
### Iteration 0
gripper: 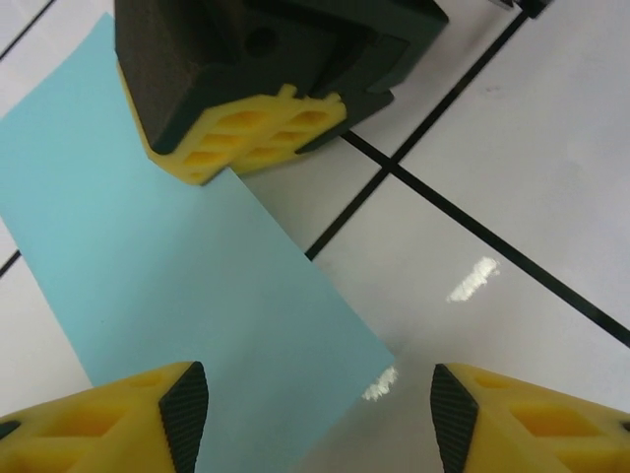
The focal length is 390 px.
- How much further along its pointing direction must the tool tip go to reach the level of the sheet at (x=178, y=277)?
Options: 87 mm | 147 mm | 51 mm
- 51 mm

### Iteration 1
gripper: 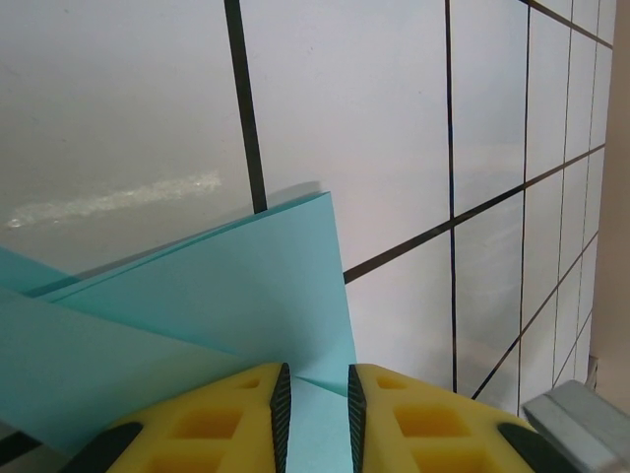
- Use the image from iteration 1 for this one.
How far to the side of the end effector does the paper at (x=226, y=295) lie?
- 20 mm to the left
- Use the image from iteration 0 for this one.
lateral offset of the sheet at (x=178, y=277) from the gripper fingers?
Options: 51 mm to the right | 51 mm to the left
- 51 mm to the left
